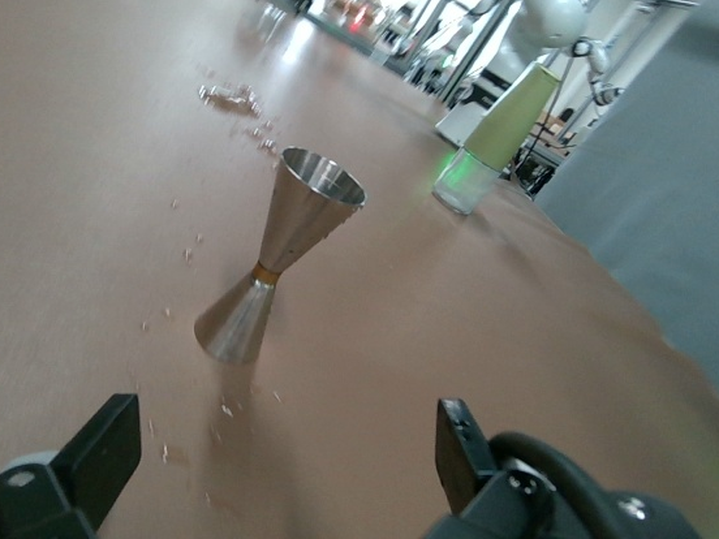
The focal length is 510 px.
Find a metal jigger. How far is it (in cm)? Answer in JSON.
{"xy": [318, 194], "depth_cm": 23.3}
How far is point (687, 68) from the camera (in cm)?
171.0
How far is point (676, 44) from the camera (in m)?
1.79
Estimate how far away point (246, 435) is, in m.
0.25
